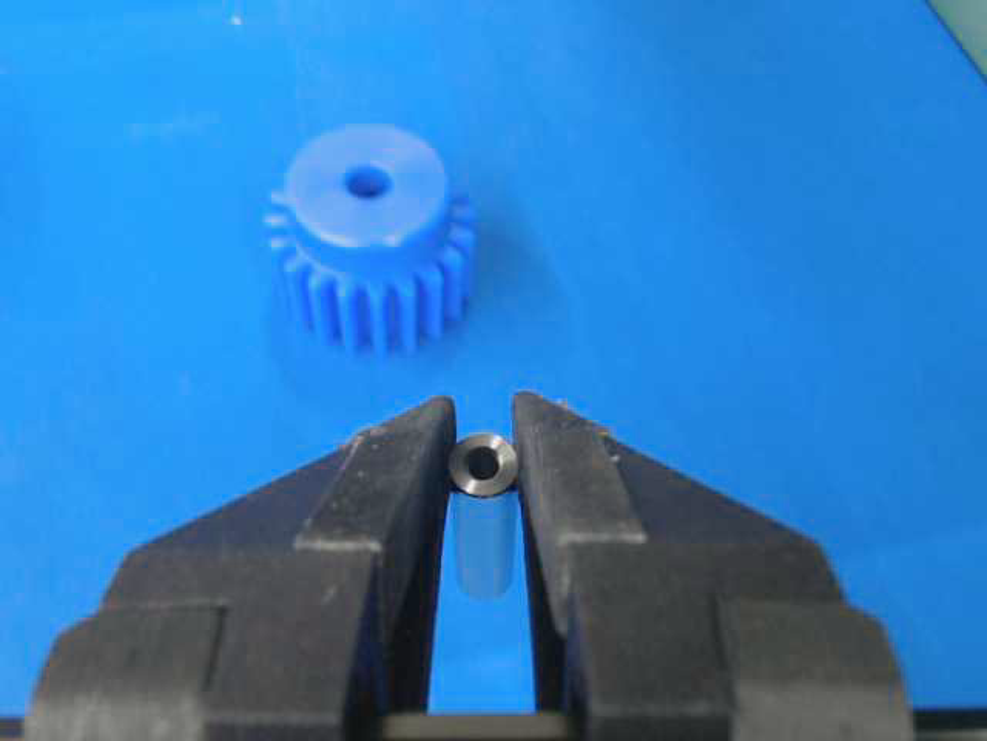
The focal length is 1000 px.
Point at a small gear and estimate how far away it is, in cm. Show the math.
Position in the image: (372, 238)
Edge pixels: (370, 125), (370, 346)
Apparent size = 346 - 125 = 221 px
Actual size ≈ 6.8 cm
Distance = focal length · actual size / apparent size = 1000 · 6.8 / 221 = 30.8 cm
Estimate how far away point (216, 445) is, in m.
0.29
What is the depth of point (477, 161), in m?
0.36
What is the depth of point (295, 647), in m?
0.07
